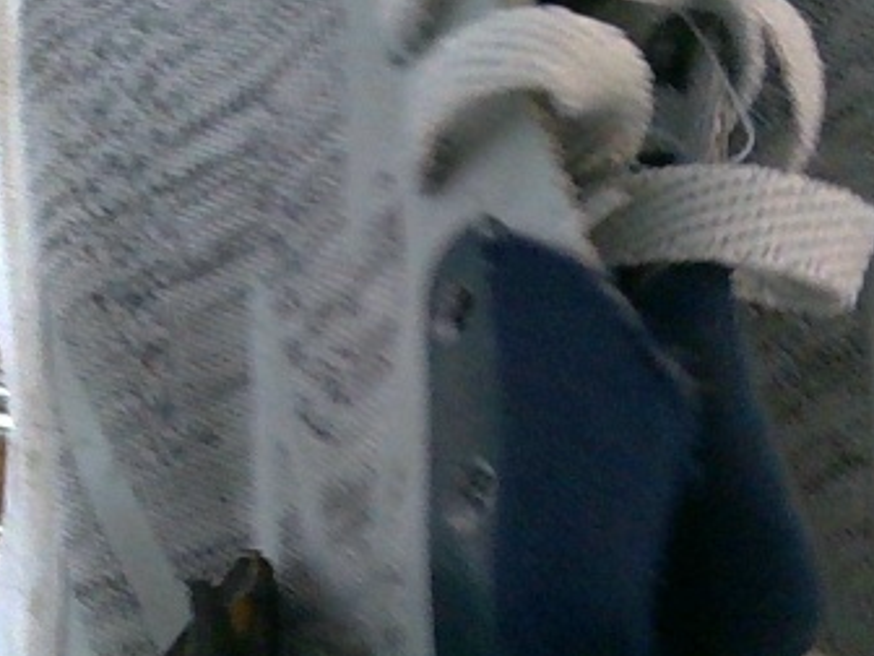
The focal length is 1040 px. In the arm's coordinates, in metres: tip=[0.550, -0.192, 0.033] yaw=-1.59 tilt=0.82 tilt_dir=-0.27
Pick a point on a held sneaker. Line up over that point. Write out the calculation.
Held sneaker: at (185, 206)
Going straight down, the gripper lands at: (431, 595)
Error right in the image: about -0.025 m
Error up in the image: about 0.040 m
Image right, in the arm's axes = (cos(yaw), sin(yaw)) = (cos(-1.59), sin(-1.59)) = (-0.019, -1.000)
Image up, in the arm's axes = (-sin(yaw), cos(yaw)) = (1.000, -0.019)
Move = error right * image right + error up * image up = -0.025 * (-0.019, -1.000) + 0.040 * (1.000, -0.019) = (0.040, 0.024) m
Target = tip + move = (0.550, -0.192) + (0.040, 0.024) = (0.590, -0.168) m
Distance to move = sqrt(0.040^2 + 0.024^2) = 0.047 m
Lined up before moving (within 0.02 m)? 0.047 >= 0.02, so no
